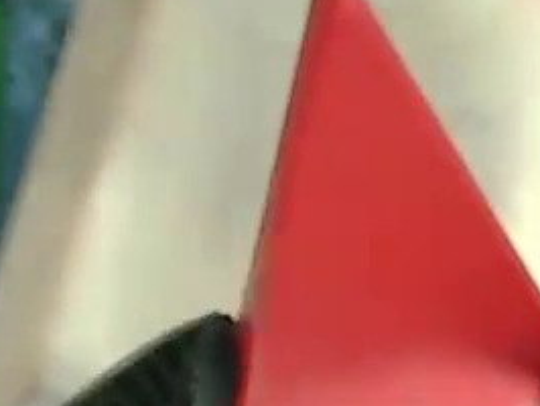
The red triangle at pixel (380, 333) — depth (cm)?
It's about 11 cm away.
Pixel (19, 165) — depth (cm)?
It's about 15 cm away.
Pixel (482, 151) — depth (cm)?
It's about 14 cm away.
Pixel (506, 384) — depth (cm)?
It's about 11 cm away.
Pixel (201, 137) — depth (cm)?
It's about 15 cm away.
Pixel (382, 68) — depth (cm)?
It's about 11 cm away.
